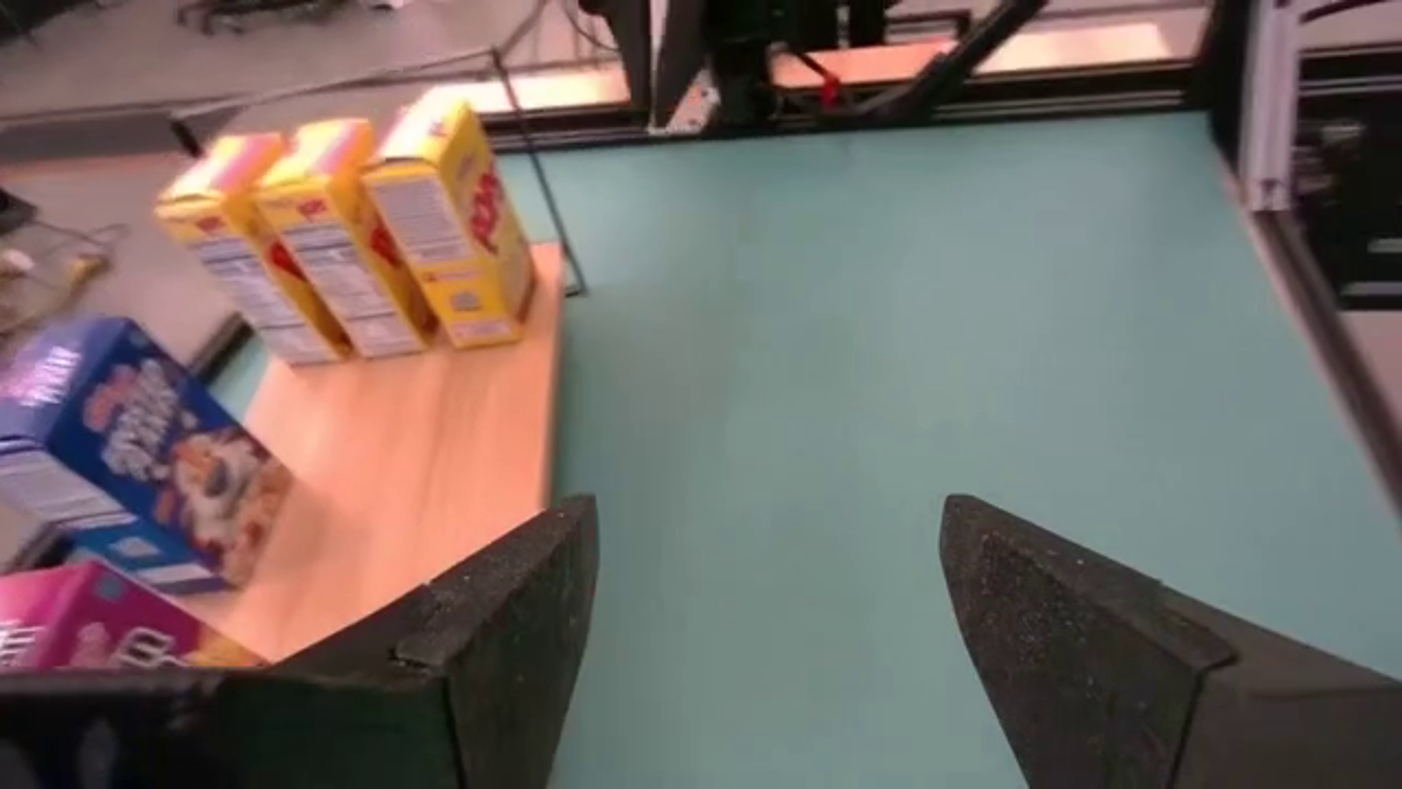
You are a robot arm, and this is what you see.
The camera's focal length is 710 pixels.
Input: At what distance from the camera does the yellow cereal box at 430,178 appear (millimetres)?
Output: The camera is 353 millimetres from the yellow cereal box at 430,178.
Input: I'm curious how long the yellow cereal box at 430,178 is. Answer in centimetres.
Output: Maybe 13.4 centimetres.
